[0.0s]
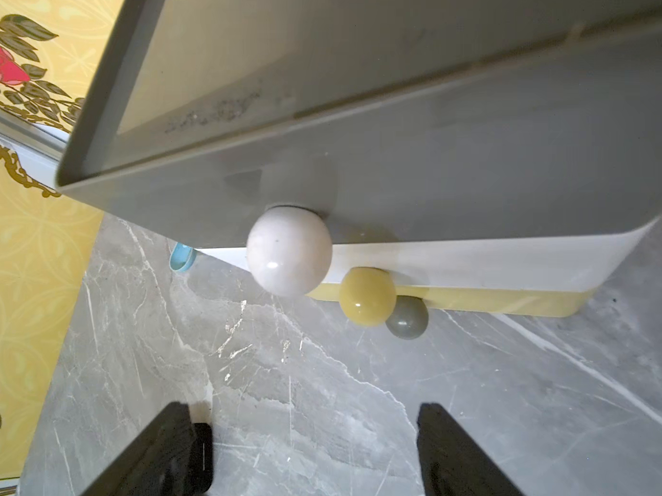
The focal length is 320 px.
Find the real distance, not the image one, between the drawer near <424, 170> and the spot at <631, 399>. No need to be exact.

Roughly 0.21 metres

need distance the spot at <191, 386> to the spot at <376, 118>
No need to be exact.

Roughly 0.36 metres

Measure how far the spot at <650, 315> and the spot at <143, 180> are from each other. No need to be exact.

Roughly 0.27 metres

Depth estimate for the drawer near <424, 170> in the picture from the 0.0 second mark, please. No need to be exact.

Roughly 0.08 metres

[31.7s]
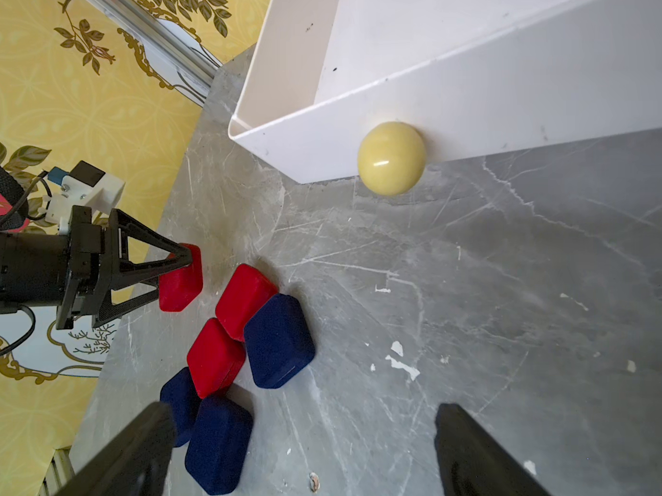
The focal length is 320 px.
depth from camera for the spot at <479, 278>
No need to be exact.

Roughly 0.21 metres

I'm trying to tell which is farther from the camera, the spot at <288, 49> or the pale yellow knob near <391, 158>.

The spot at <288, 49>

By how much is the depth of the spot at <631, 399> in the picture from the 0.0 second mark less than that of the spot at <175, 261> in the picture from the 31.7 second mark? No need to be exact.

0.10 metres

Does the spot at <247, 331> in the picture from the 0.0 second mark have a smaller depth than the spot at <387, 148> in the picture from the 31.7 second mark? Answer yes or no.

No

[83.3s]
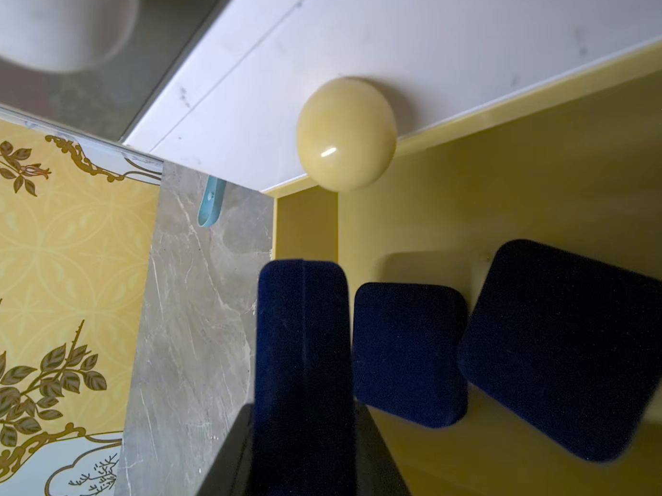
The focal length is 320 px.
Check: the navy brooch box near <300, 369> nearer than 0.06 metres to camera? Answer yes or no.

No

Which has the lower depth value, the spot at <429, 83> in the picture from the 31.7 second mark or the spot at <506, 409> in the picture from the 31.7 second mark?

The spot at <429, 83> in the picture from the 31.7 second mark

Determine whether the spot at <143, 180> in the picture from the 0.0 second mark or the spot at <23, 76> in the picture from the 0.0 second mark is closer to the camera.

The spot at <143, 180> in the picture from the 0.0 second mark

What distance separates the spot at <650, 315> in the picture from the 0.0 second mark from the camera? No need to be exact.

Roughly 0.21 metres

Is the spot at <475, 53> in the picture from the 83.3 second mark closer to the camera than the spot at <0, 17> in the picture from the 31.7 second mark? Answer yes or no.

Yes

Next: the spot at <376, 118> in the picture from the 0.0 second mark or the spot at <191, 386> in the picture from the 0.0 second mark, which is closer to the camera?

The spot at <376, 118> in the picture from the 0.0 second mark

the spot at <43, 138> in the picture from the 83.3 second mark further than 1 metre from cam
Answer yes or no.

No

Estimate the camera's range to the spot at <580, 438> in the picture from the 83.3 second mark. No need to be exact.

Roughly 0.12 metres

